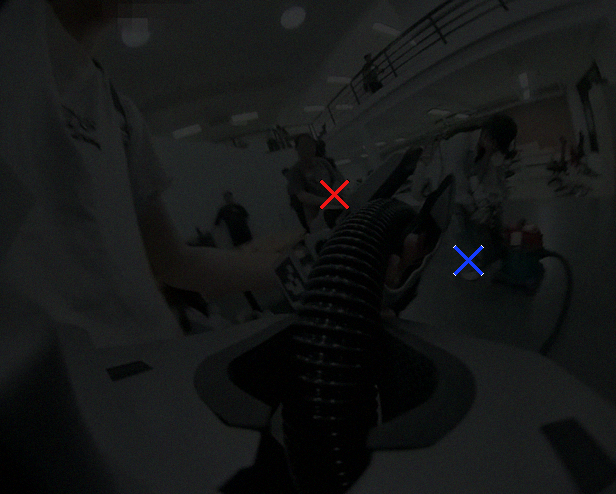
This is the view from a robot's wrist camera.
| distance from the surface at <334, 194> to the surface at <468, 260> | 133 cm. |
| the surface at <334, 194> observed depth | 160 cm. |
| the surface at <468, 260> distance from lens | 117 cm. |
